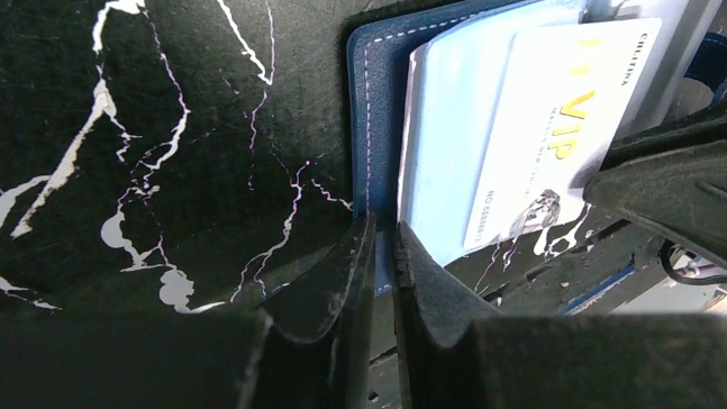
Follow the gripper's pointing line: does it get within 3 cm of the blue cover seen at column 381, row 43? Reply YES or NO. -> NO
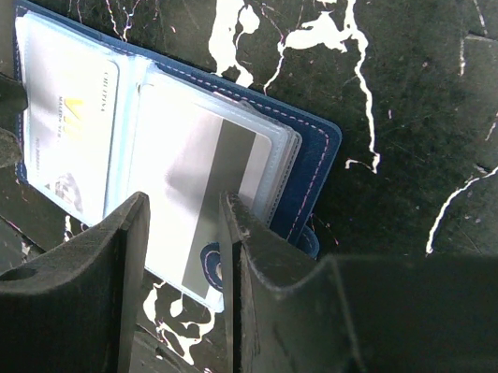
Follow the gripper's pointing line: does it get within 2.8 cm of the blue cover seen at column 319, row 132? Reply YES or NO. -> NO
